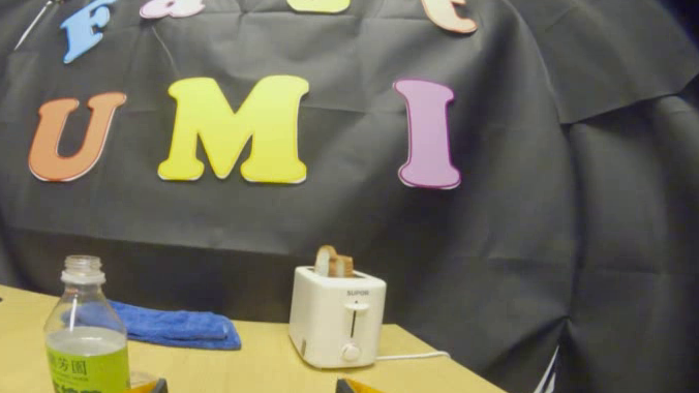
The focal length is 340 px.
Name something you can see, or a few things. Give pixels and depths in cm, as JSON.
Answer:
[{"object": "toaster", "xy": [337, 316], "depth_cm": 45.6}]

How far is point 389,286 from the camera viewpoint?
714mm

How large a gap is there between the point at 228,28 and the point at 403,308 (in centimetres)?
98.0

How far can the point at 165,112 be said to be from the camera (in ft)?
2.432

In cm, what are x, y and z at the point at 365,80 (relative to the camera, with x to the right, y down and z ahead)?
(5.6, -33.4, 80.3)

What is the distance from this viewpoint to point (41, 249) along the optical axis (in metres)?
0.594

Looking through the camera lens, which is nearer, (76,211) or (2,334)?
(2,334)

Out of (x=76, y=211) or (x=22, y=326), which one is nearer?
(x=22, y=326)

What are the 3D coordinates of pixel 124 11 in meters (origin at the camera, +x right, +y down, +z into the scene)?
(-0.734, -0.833, 0.839)

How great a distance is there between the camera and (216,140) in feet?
2.395

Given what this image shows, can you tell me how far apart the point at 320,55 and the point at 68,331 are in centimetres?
87.6

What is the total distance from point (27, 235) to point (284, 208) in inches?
29.70

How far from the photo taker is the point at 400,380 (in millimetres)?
429

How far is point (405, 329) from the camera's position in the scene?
27.87 inches

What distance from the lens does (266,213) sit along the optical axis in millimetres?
701

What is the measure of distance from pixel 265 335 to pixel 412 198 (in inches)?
17.74

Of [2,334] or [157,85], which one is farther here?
[157,85]

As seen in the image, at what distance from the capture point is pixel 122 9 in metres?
0.842
